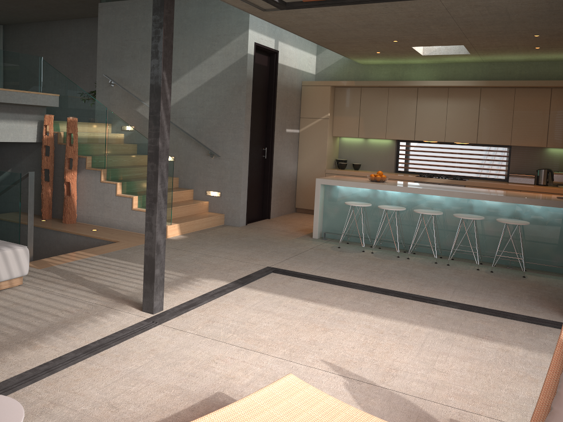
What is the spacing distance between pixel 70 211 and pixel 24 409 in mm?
5317

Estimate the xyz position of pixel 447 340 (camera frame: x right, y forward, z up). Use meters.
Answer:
(1.30, 4.09, -1.01)

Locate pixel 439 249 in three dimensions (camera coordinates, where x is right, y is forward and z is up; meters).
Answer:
(2.09, 6.79, -0.50)

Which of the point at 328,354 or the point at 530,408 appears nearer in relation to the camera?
the point at 530,408

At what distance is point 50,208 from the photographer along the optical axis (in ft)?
26.2

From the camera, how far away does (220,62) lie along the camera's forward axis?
8035 millimetres

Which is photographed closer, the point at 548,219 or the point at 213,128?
the point at 548,219

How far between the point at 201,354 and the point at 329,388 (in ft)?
3.06

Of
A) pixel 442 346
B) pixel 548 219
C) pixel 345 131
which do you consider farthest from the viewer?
pixel 345 131

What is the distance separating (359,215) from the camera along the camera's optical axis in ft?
23.5

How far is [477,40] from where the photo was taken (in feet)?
22.4

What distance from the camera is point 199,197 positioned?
853 centimetres

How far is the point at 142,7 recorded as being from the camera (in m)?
8.65

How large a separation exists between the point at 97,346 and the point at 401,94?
23.3 feet

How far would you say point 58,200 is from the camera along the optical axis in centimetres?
806

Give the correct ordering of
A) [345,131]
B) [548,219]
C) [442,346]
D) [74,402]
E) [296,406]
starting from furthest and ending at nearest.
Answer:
[345,131], [548,219], [442,346], [74,402], [296,406]

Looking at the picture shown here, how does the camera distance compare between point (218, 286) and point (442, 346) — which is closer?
point (442, 346)

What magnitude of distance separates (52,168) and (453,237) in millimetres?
6077

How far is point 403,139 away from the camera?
9.12 metres

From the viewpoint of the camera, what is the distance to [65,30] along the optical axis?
13261mm

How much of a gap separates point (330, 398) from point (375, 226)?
195 inches

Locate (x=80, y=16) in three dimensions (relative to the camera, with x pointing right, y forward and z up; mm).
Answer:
(-5210, 12686, 5034)

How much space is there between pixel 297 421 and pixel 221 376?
105 cm
